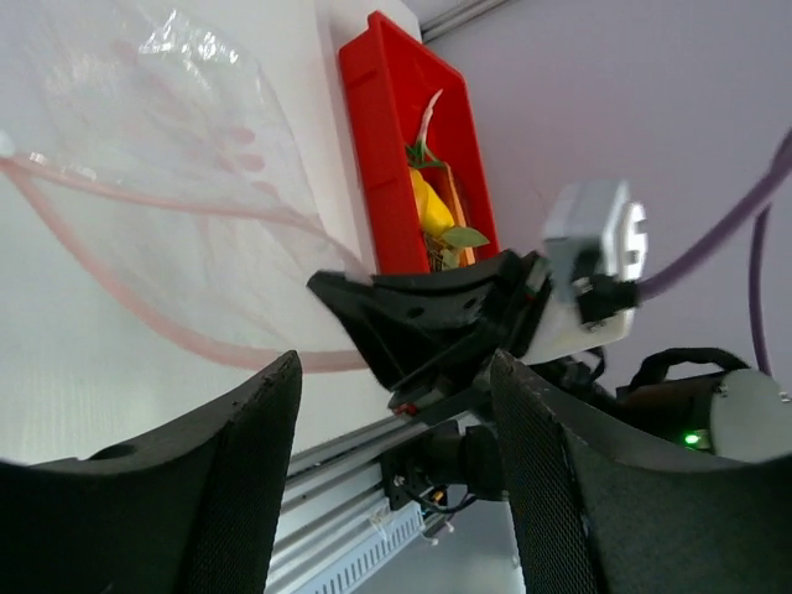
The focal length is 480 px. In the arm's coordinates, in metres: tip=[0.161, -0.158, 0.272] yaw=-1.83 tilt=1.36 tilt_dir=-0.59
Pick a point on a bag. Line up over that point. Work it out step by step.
Bag: at (161, 161)
Spot straight below the gripper: (32, 395)
Error right in the picture ≈ 0.056 m
Error up in the picture ≈ 0.192 m
Picture right, in the arm's axes = (cos(yaw), sin(yaw)) = (cos(-1.83), sin(-1.83)) = (-0.256, -0.967)
Picture up, in the arm's axes = (-sin(yaw), cos(yaw)) = (0.967, -0.256)
Move = error right · picture right + error up · picture up = 0.056 · (-0.256, -0.967) + 0.192 · (0.967, -0.256) = (0.171, -0.103) m
Target = tip + move = (0.161, -0.158) + (0.171, -0.103) = (0.332, -0.261) m
Distance to move = √(0.171² + (-0.103)²) = 0.200 m
Lined up before the move (within 0.02 m)? 0.200 ≥ 0.02, so no
